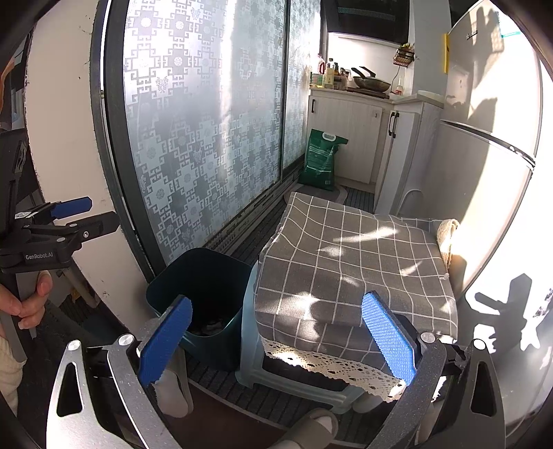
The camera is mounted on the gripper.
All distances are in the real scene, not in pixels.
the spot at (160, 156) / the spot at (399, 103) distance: 106.5 cm
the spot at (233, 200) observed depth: 87.5 cm
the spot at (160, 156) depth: 46.5 cm
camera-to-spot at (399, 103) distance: 77.6 cm
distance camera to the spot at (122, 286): 40.1 cm
